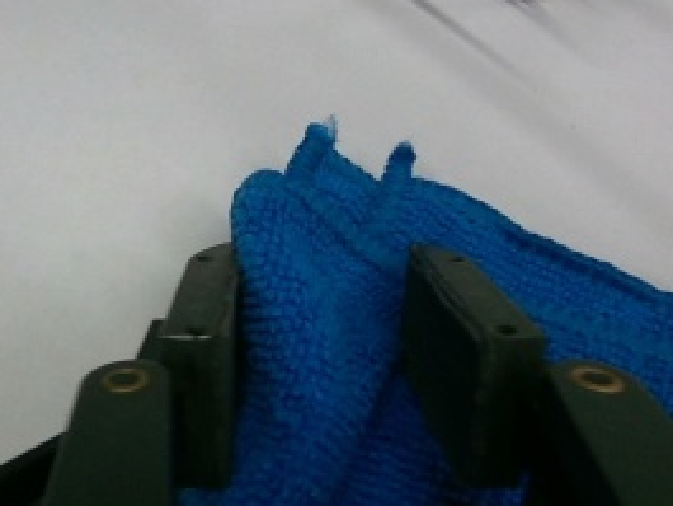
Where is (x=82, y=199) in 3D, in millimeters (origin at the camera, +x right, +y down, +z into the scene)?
(-56, -12, 116)

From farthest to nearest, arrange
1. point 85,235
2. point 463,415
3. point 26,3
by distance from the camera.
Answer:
point 26,3 → point 85,235 → point 463,415

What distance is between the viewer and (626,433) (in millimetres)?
58

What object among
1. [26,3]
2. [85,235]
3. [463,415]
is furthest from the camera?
[26,3]

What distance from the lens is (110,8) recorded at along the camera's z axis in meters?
0.141

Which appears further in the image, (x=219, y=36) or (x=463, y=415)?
(x=219, y=36)

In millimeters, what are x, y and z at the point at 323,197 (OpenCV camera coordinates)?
(-3, -10, 101)

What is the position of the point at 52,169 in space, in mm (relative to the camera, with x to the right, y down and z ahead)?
(-64, -19, 118)

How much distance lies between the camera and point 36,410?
9.7cm

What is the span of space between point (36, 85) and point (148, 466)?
112 millimetres

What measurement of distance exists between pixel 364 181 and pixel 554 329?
4.3 cm

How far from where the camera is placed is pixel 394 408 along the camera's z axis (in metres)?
0.088

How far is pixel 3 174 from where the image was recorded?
0.115 m

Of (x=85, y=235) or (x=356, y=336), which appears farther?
(x=85, y=235)

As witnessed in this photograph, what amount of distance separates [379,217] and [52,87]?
88mm

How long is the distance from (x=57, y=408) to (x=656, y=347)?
108 millimetres

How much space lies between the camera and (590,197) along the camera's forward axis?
14.1 cm

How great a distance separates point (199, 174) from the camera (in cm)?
12.4

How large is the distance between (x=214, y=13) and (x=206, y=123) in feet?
0.120

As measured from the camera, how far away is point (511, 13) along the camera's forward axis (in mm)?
165

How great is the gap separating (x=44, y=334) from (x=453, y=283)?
7.8 cm

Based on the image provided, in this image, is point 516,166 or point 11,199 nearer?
point 11,199

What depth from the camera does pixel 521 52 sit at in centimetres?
15.9
